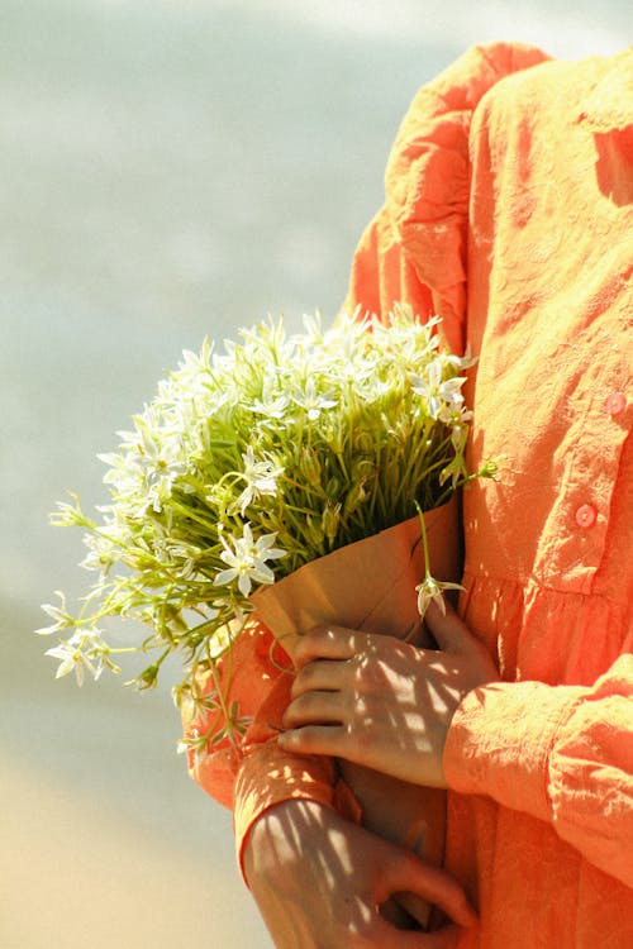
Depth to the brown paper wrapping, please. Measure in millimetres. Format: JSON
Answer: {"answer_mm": 1149}
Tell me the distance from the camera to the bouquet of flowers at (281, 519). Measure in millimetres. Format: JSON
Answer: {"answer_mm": 1129}
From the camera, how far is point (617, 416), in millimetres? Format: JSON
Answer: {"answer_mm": 1088}
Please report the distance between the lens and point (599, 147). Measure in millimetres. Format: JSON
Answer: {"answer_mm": 1154}
